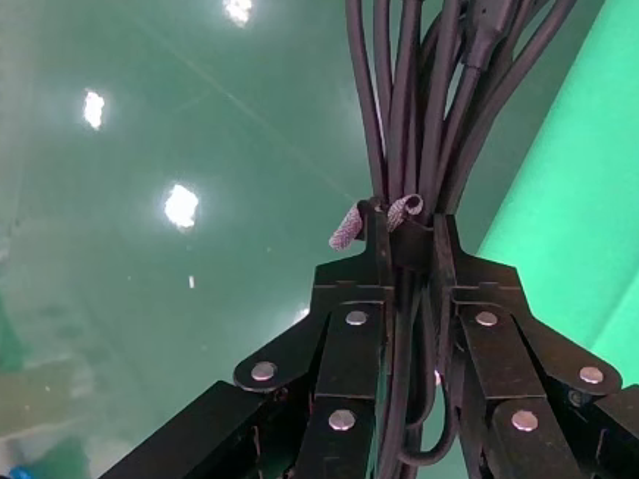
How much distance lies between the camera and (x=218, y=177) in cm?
78.5

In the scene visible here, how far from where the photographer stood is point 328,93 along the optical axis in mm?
631

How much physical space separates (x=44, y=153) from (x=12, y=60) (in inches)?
7.62

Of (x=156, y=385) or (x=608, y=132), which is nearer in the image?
(x=608, y=132)

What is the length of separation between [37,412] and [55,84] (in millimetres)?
709

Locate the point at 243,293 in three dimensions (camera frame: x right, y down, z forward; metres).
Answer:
(-0.091, 0.065, 0.788)

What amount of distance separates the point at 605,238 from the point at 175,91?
1.860 feet

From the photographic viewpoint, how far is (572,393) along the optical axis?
10.2 centimetres

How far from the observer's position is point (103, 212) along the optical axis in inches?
40.16

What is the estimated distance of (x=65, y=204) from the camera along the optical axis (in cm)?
111.9

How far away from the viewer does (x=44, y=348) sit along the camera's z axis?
4.296 feet

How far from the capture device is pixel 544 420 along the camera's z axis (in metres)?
0.09

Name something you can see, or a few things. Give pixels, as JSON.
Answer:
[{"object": "looped cable", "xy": [456, 43]}]

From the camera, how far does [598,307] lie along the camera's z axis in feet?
1.52

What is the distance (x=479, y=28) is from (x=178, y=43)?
71.1cm

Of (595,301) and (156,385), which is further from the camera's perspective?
(156,385)

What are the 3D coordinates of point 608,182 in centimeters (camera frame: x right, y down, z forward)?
(21.0, -4.1, 44.5)

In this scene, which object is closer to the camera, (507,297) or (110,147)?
(507,297)
